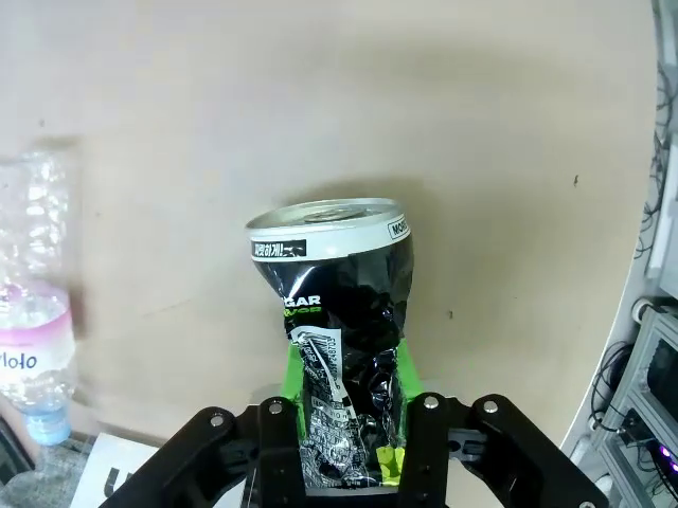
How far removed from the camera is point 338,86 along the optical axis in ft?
0.454

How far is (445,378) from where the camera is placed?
17.8 cm

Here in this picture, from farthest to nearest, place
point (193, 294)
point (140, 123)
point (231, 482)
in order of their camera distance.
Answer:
1. point (193, 294)
2. point (140, 123)
3. point (231, 482)

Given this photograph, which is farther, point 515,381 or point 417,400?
point 515,381

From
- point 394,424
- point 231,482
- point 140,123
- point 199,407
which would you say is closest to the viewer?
point 231,482

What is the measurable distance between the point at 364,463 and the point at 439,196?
104 mm

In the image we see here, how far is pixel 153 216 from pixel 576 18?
0.209m

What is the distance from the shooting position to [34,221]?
0.165 meters

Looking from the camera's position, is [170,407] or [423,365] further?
[170,407]

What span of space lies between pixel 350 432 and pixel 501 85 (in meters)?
0.141

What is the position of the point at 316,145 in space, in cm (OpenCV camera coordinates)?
(-0.9, -4.5, 14.7)

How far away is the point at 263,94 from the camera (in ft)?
0.462

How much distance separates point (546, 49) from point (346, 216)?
113 millimetres

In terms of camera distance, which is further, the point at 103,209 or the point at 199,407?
the point at 199,407

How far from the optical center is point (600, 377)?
110.1 cm

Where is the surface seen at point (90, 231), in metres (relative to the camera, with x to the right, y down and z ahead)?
(-0.124, -0.015, 0.165)

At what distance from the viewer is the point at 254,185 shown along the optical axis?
0.153 m

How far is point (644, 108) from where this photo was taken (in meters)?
0.127

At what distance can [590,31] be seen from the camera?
12.0 cm

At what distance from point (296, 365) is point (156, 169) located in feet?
0.345

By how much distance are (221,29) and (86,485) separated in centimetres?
26.7

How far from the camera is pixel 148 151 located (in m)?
0.151

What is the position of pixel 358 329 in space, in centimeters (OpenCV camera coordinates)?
(0.6, 2.1, 11.5)
